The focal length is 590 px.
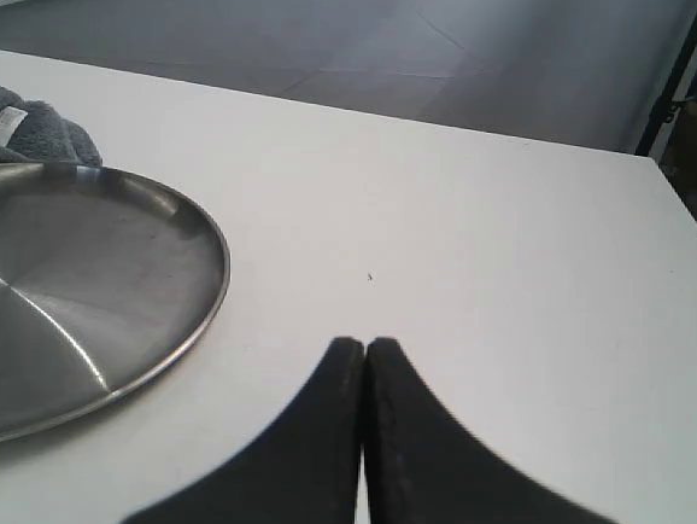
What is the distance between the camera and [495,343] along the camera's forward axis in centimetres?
39.3

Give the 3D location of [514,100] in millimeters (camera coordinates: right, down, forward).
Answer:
(310, -301, 1104)

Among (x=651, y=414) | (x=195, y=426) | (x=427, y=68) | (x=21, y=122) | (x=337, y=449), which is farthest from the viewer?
(x=427, y=68)

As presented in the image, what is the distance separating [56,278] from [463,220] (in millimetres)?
317

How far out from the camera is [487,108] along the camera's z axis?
111.1 cm

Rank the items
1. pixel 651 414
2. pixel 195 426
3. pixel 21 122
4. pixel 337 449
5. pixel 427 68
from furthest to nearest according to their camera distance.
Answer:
pixel 427 68 > pixel 21 122 > pixel 651 414 > pixel 195 426 > pixel 337 449

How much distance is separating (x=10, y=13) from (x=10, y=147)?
755mm

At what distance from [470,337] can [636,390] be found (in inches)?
4.16

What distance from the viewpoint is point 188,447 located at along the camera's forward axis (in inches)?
11.89

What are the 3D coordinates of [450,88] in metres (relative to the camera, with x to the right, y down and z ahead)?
(0.188, -0.320, 1.090)

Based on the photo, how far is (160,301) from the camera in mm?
377

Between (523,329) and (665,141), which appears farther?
(665,141)

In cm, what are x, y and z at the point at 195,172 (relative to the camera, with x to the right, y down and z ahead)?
(-13.2, -7.8, 51.6)

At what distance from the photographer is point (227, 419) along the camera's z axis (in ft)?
1.043

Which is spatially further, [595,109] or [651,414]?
[595,109]

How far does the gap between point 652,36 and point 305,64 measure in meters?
0.614

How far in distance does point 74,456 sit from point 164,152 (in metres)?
0.312

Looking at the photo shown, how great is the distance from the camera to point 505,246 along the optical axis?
19.22 inches

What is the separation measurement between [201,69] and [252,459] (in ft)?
3.656

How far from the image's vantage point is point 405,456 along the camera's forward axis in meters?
0.073

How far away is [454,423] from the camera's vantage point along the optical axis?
0.278 ft

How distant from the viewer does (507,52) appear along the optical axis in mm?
1053

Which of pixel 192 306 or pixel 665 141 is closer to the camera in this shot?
pixel 192 306
